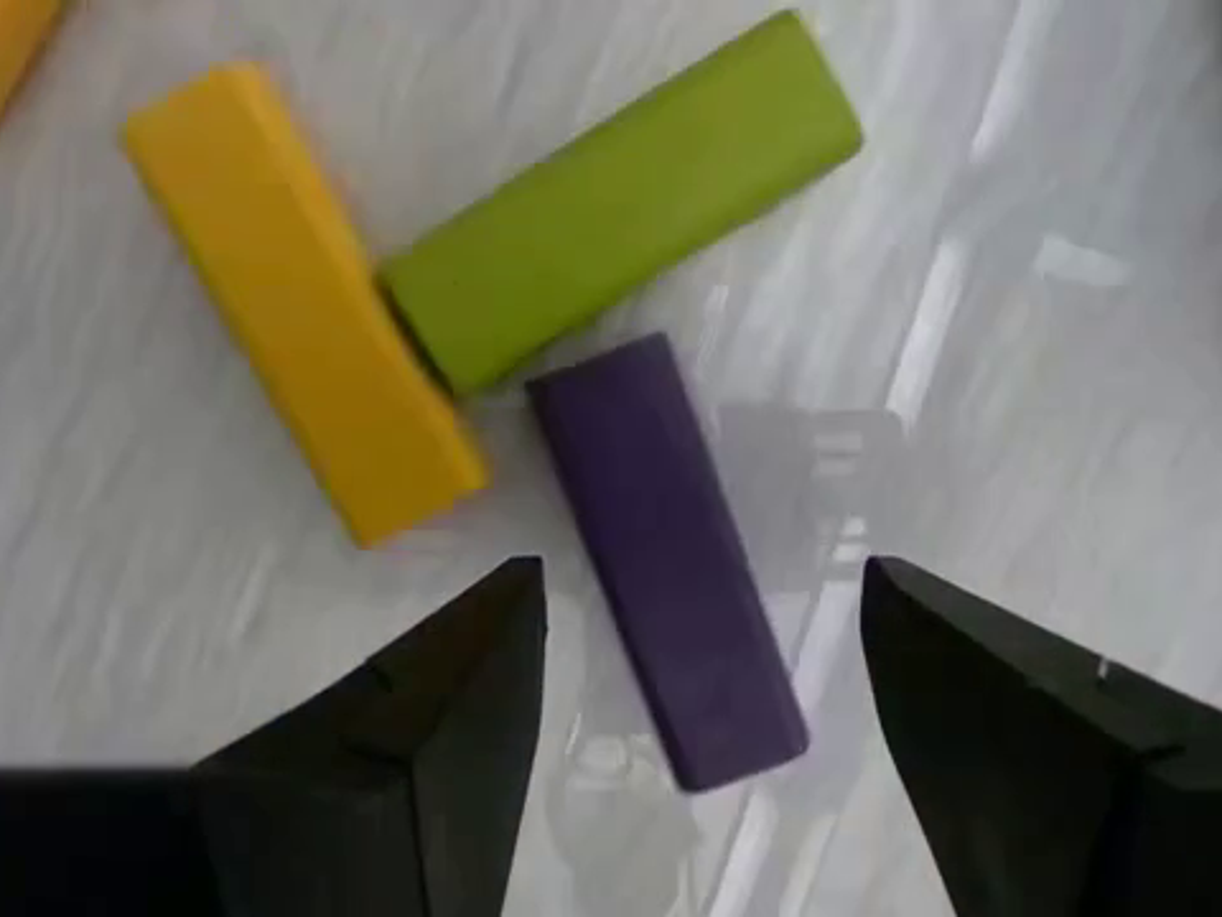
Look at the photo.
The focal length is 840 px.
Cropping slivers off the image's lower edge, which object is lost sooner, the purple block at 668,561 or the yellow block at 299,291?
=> the purple block
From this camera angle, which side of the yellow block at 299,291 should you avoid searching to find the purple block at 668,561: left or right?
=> left
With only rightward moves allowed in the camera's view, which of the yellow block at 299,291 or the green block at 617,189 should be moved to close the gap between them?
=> the yellow block
